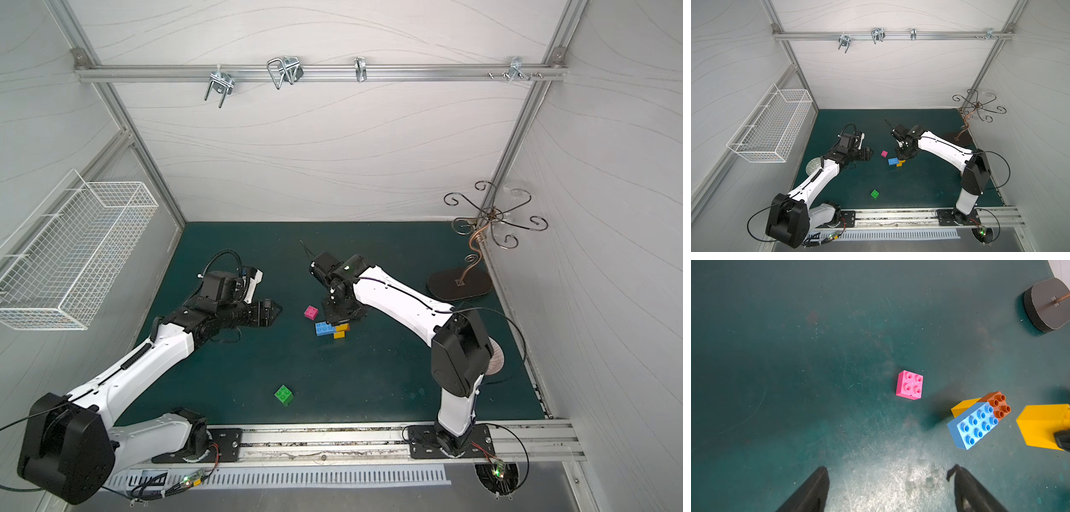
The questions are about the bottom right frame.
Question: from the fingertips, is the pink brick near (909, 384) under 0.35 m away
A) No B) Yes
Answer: B

